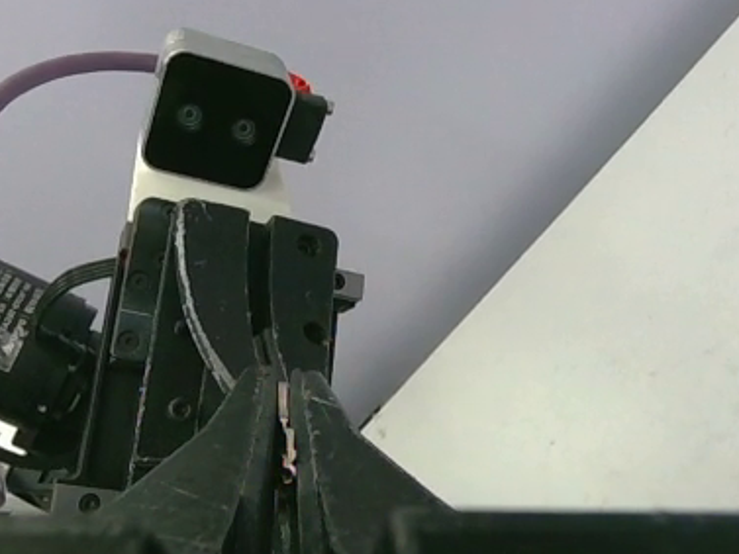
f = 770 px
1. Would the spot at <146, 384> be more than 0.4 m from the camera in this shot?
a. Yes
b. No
b
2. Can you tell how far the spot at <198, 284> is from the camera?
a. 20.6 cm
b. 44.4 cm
a
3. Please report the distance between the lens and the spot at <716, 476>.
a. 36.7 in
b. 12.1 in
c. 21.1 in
c
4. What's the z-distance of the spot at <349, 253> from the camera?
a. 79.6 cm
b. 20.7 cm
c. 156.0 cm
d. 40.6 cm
a
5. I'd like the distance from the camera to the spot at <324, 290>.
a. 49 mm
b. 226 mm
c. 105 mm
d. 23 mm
b
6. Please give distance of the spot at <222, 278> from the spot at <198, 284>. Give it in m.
0.008 m
